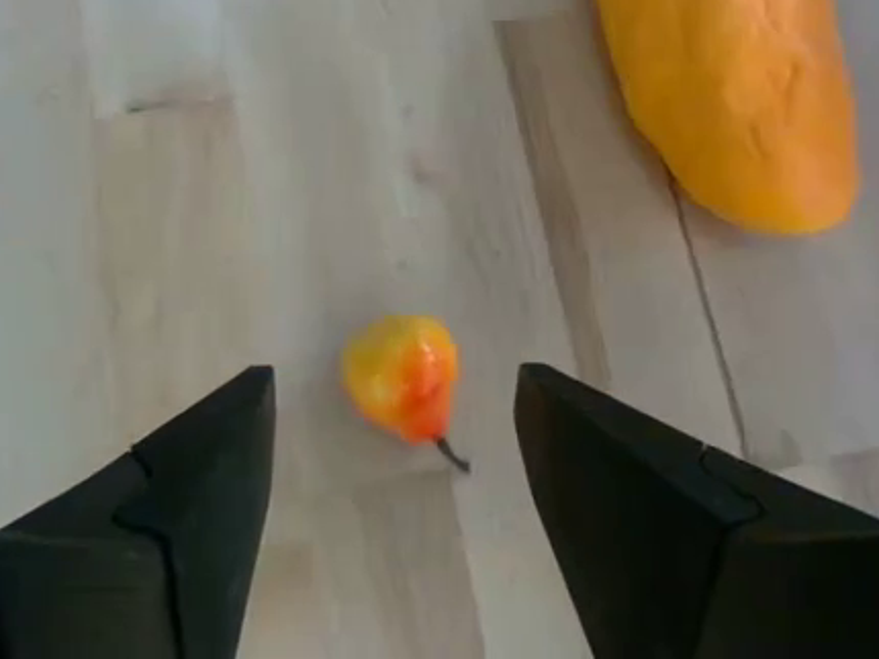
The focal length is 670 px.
[INFO] depth at the tiny orange-red fruit: 6.7 inches
